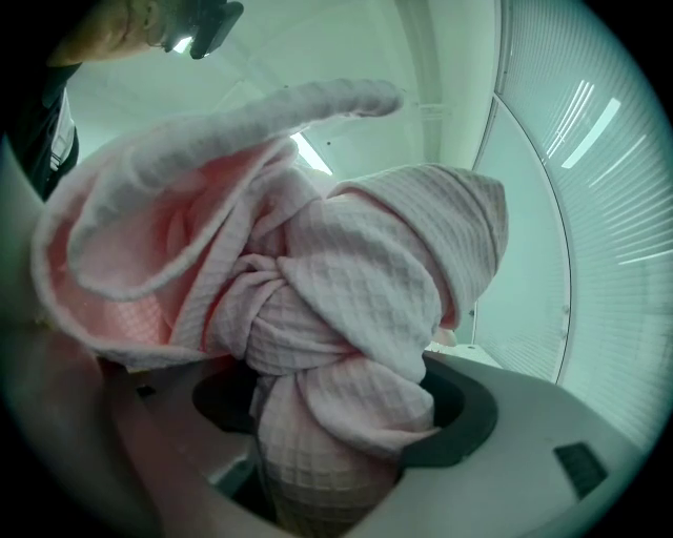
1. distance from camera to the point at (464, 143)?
106 cm
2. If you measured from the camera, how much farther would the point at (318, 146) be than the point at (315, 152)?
47 cm
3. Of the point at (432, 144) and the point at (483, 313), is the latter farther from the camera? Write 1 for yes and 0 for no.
0
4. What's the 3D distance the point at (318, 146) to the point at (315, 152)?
71 cm
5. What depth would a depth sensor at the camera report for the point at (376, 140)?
197 cm
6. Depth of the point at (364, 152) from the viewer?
224 cm
